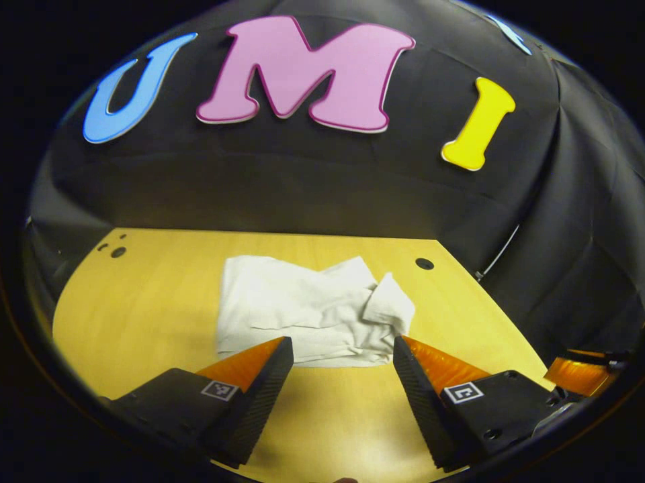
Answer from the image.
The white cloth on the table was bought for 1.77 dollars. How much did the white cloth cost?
1.77 dollars
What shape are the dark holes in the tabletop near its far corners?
Round
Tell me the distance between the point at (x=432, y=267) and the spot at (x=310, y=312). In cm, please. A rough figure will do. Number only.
36
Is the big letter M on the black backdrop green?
No, it's pink.
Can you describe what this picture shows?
Two black and orange gripper fingers reach toward a crumpled white cloth on a light wooden table, with colourful letters on a black curtain behind it.
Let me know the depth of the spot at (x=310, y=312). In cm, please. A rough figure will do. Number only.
35
